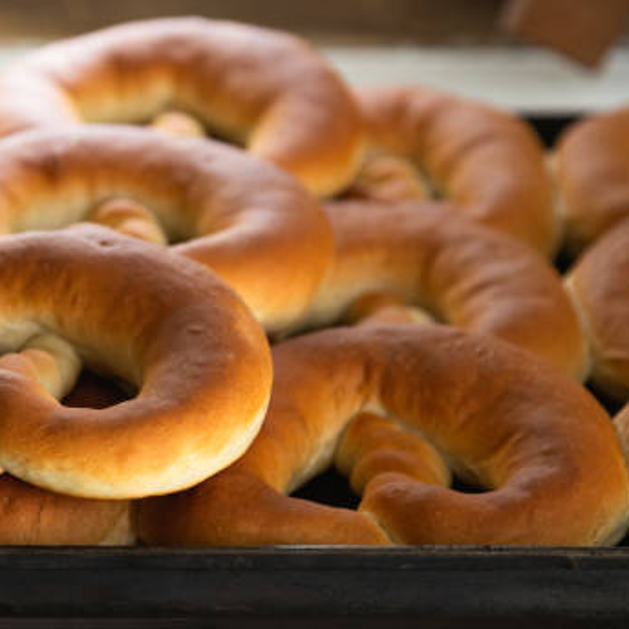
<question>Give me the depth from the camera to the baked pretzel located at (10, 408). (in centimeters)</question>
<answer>about 51.8 cm</answer>
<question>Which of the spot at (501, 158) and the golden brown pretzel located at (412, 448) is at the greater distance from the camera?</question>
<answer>the spot at (501, 158)</answer>
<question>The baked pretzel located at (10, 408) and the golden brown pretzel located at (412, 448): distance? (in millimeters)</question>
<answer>about 126 mm</answer>
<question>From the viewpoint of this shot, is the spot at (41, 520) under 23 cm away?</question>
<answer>no</answer>
